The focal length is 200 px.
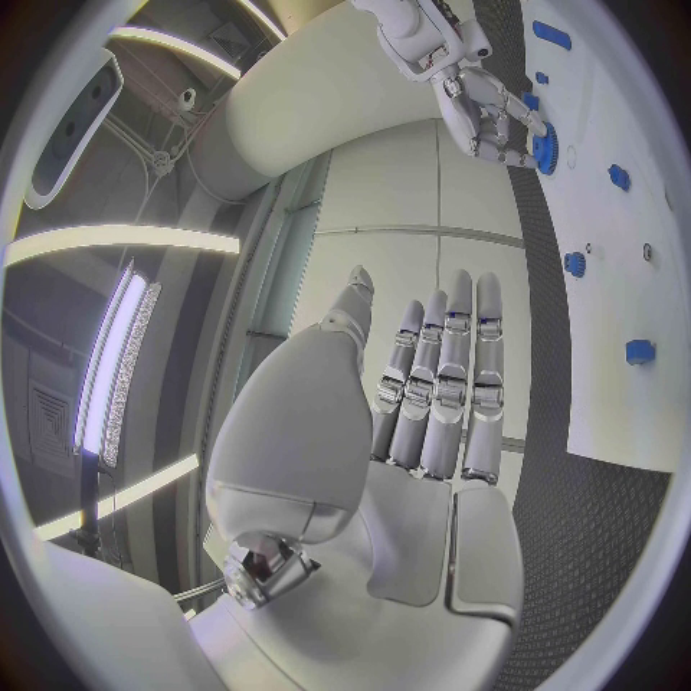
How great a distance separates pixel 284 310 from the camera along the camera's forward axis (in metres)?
1.726

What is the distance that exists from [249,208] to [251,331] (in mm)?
1017

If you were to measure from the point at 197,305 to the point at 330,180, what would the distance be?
1.481m

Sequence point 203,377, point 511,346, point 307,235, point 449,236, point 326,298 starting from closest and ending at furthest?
point 511,346 < point 449,236 < point 326,298 < point 203,377 < point 307,235

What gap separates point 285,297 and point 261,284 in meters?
0.345

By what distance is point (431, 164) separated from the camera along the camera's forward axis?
3.221 feet

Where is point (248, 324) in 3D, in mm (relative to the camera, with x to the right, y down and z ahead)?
(-998, -189, 1776)

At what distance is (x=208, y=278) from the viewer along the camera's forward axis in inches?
61.09

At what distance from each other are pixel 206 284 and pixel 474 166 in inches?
90.48

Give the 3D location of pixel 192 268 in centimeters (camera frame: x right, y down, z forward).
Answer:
(-146.7, -59.8, 142.1)

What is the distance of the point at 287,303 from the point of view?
1.720 m

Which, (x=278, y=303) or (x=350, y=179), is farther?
(x=278, y=303)

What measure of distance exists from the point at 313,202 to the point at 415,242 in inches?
52.09

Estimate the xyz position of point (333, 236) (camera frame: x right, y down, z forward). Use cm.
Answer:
(-10.4, -58.2, 118.9)

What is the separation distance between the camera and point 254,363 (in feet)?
5.853

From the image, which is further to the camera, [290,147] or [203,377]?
[203,377]

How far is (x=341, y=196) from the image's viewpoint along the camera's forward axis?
3.972 feet

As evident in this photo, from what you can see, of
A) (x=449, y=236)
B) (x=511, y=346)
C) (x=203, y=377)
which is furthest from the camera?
(x=203, y=377)

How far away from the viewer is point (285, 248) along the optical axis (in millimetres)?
1839

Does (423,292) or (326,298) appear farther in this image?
(326,298)

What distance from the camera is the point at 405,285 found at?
971 mm

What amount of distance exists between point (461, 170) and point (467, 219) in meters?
0.321

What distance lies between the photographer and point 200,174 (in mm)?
1075
